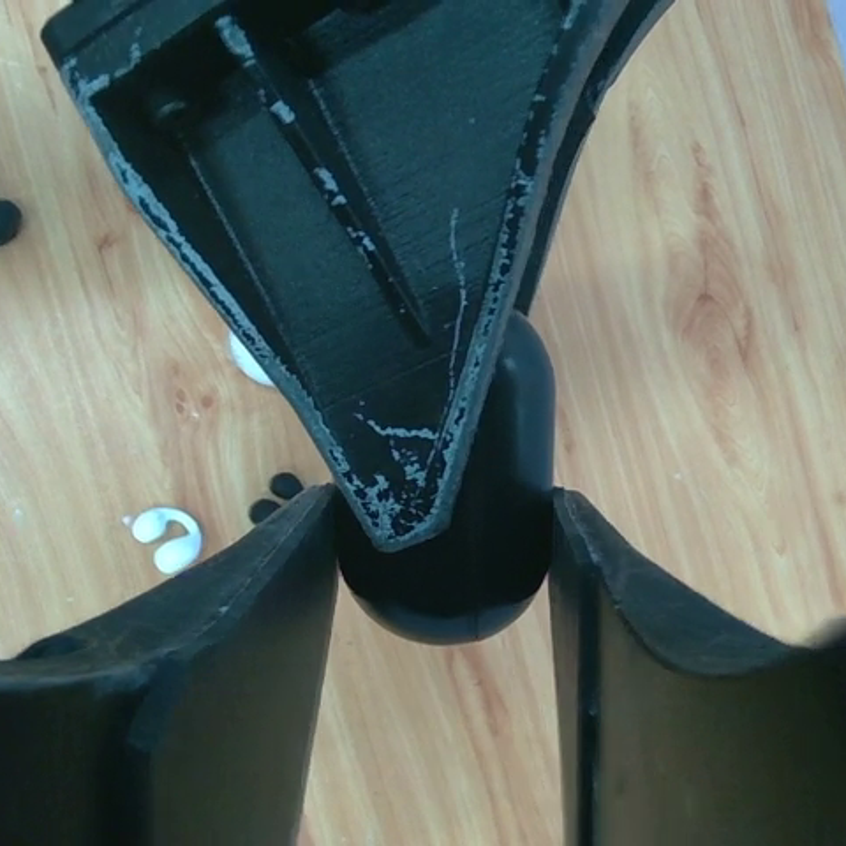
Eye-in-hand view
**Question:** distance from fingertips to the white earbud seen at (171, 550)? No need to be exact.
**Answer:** 20 cm.

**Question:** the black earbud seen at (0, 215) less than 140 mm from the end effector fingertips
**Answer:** No.

